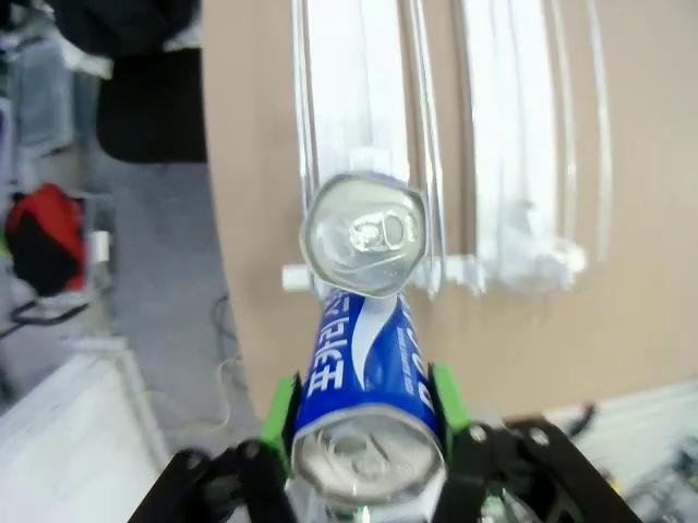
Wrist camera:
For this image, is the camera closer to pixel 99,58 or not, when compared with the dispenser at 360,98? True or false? False
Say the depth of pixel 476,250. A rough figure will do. 29 centimetres
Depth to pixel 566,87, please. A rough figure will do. 26 centimetres
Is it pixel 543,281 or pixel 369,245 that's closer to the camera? Pixel 369,245
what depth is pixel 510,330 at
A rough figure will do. 32 centimetres
